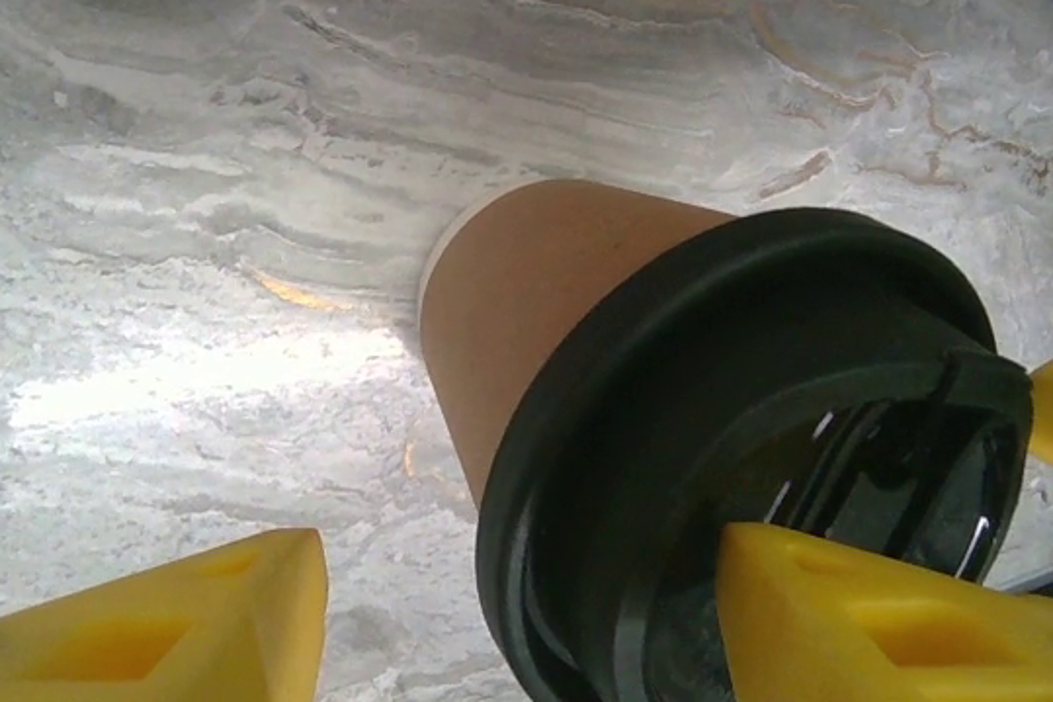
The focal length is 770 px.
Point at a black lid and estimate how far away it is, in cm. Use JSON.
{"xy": [796, 372], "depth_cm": 8.7}
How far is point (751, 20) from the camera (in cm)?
19.0
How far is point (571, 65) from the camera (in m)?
0.177
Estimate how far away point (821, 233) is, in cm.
9.7
